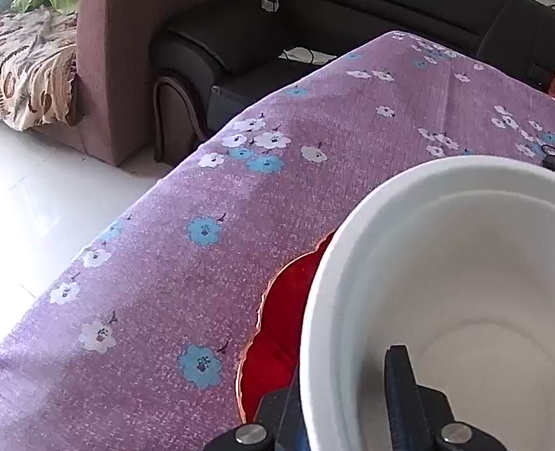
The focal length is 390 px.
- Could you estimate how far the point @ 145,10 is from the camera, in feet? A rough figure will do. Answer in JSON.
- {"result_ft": 3}
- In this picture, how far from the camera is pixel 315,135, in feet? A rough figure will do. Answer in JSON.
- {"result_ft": 1}
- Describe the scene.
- A table covered with a purple floral cloth holds a large white round container and a red dish with a scalloped gold edge. Black gripper fingers reach in from the bottom. Behind the table are black sofa seating and a pale, shiny floor.
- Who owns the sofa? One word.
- Unknown
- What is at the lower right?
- It is a large, round white container with a thick rim.
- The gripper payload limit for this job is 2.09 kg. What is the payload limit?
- The payload limit is 2.09 kg.
